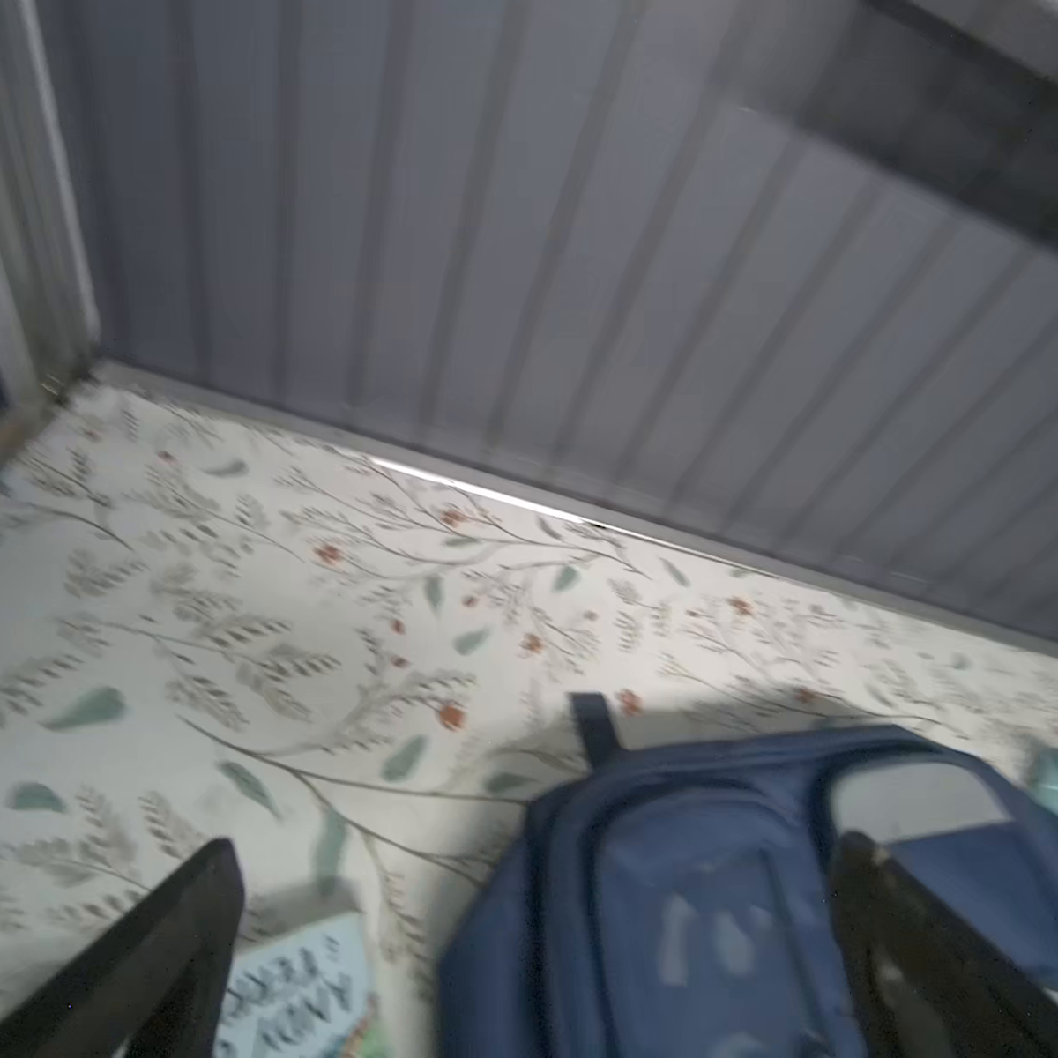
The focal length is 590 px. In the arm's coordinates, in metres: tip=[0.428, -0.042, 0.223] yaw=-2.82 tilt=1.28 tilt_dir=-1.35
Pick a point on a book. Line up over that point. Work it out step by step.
Book: at (299, 1008)
Spot straight below the gripper: (346, 1057)
Offset right in the picture: about -0.022 m
Offset up in the picture: about 0.010 m
Picture right, in the arm's axes = (cos(yaw), sin(yaw)) = (cos(-2.82), sin(-2.82)) = (-0.949, -0.316)
Picture up, in the arm's axes = (-sin(yaw), cos(yaw)) = (0.316, -0.949)
Move = offset right * picture right + offset up * picture up = -0.022 * (-0.949, -0.316) + 0.010 * (0.316, -0.949) = (0.024, -0.003) m
Goal = tip + move = (0.428, -0.042) + (0.024, -0.003) = (0.452, -0.045) m
Distance to move = sqrt(0.024^2 + (-0.003)^2) = 0.024 m
Lined up before the move (within 0.02 m)? 0.024 >= 0.02, so no
